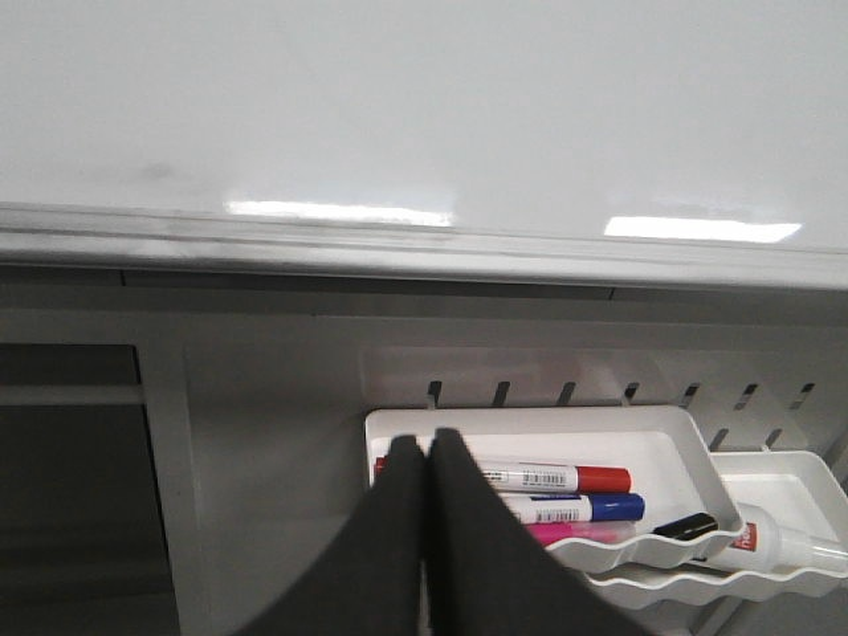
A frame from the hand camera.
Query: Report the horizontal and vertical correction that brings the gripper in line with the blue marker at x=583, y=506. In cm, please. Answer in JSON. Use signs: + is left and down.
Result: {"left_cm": -8.7, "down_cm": 16.0}
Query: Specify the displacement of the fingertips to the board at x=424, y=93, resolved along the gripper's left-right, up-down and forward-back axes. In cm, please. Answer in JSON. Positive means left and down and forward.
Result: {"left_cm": 0.0, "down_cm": -5.9, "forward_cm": 17.1}
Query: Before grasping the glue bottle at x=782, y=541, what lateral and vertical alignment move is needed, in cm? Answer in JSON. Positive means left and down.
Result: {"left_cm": -20.6, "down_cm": 18.9}
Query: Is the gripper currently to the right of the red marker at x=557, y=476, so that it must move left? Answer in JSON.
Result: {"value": false}
